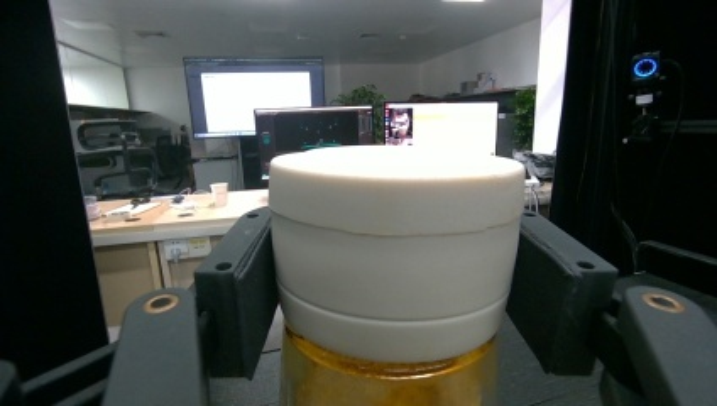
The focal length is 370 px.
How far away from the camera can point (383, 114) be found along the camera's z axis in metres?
1.662

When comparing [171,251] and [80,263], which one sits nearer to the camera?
[80,263]

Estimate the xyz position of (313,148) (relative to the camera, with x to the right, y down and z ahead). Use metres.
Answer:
(-0.200, -0.250, 1.655)

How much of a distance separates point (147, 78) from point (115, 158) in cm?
292.3

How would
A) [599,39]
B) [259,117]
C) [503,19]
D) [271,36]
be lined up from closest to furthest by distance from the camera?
[599,39]
[259,117]
[503,19]
[271,36]

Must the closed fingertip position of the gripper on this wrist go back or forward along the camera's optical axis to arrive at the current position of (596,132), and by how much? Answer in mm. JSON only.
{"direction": "forward", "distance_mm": 973}

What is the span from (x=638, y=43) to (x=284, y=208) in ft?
4.292

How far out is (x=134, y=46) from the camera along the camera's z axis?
4481 millimetres

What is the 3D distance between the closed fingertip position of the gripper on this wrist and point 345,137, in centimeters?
158.8

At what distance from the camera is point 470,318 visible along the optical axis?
71mm

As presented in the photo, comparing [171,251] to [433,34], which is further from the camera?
[433,34]

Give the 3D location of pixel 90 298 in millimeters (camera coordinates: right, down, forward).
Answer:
(-832, 295, 1132)

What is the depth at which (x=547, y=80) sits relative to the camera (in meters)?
2.127

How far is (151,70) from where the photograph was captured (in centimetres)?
467.2

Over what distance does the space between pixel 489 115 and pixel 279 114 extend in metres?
0.937

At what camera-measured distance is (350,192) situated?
0.208 feet

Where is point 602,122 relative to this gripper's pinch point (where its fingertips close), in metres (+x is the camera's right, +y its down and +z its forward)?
(0.701, -0.243, 0.946)

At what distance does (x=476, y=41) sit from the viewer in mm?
4658

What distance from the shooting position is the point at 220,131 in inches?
147.33

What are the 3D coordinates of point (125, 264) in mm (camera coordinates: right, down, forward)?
(-824, 217, 1295)

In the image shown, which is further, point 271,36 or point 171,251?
point 271,36

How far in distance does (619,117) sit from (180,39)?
16.162 feet

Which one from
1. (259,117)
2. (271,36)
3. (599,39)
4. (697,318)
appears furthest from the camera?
(271,36)

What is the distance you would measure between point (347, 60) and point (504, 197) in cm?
552.5

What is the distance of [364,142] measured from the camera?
1.686 metres

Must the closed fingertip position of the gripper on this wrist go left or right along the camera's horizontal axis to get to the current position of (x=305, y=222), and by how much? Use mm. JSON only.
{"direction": "left", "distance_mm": 19}

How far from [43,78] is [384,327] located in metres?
1.366
